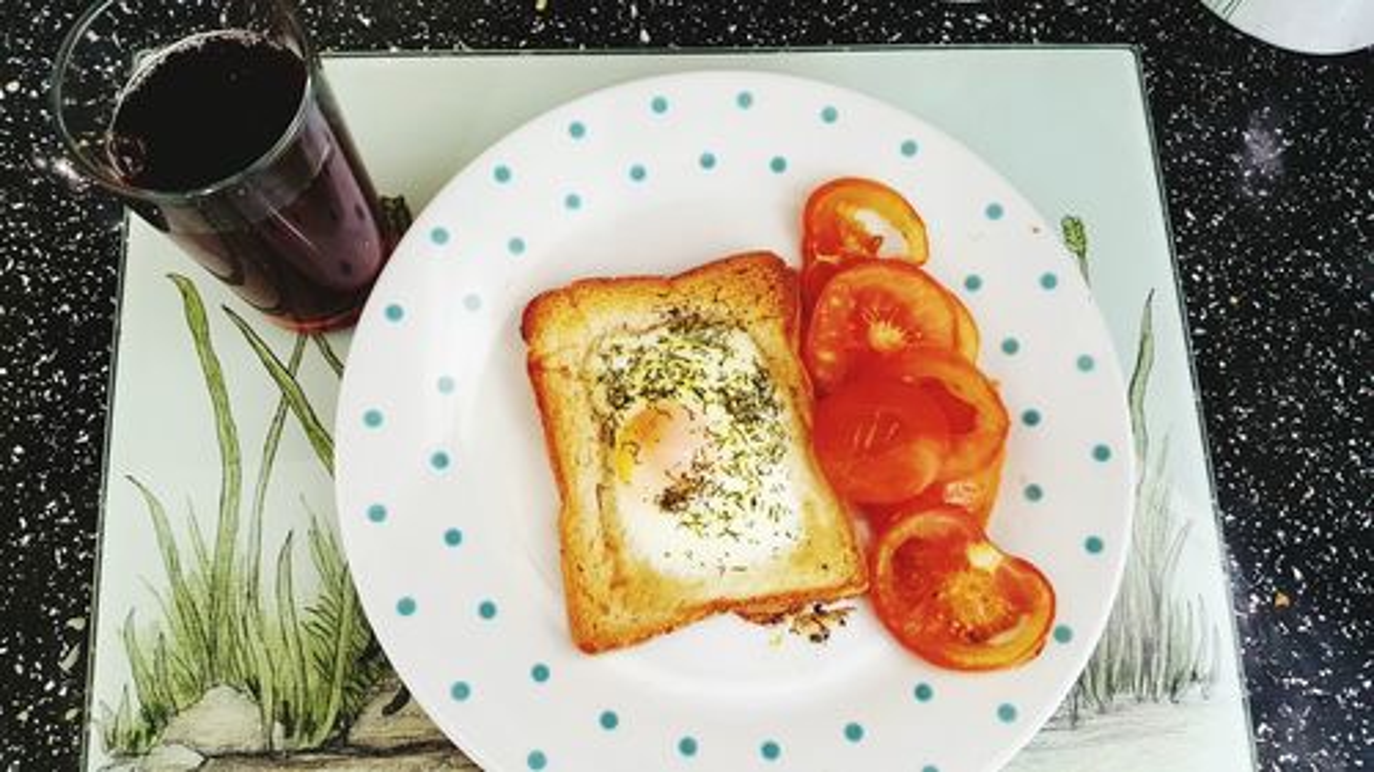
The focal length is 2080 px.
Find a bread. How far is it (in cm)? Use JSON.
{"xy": [682, 451], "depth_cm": 66.1}
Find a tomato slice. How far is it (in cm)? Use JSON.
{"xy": [960, 594], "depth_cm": 64.7}
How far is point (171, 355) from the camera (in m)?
0.711
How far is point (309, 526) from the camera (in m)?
0.692
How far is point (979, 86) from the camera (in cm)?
75.7
